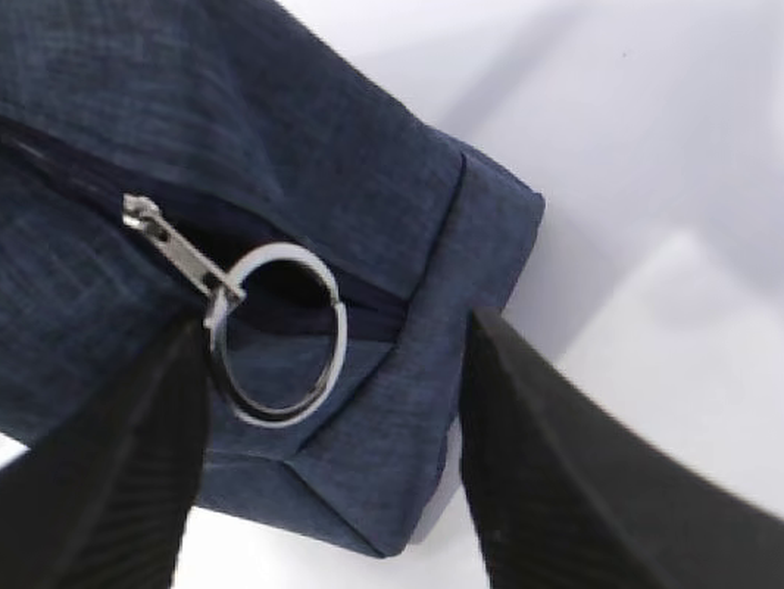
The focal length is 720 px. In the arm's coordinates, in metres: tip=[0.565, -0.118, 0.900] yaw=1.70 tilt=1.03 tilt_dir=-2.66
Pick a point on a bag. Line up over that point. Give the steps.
Bag: at (71, 55)
Going straight down, the gripper lands at: (539, 473)
Gap right in the image: about -0.023 m
Gap up in the image: about 0.043 m
Image right, in the arm's axes = (cos(yaw), sin(yaw)) = (cos(1.70), sin(1.70)) = (-0.129, 0.992)
Image up, in the arm's axes = (-sin(yaw), cos(yaw)) = (-0.992, -0.129)
Move = gap right * image right + gap up * image up = -0.023 * (-0.129, 0.992) + 0.043 * (-0.992, -0.129) = (-0.040, -0.028) m
New position = tip + move = (0.565, -0.118) + (-0.040, -0.028) = (0.525, -0.146) m
Distance to move = sqrt((-0.040)^2 + (-0.028)^2) = 0.049 m
Lined up before moving (within 0.02 m)? 0.049 >= 0.02, so no
